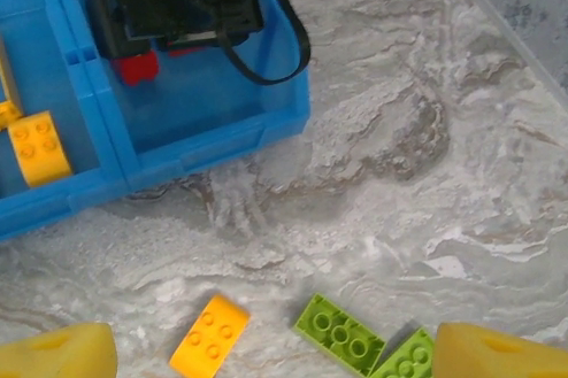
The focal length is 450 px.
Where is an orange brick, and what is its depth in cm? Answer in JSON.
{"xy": [209, 339], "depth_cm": 32.0}
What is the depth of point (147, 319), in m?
0.337
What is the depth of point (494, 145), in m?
0.447
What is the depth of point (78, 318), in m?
0.331
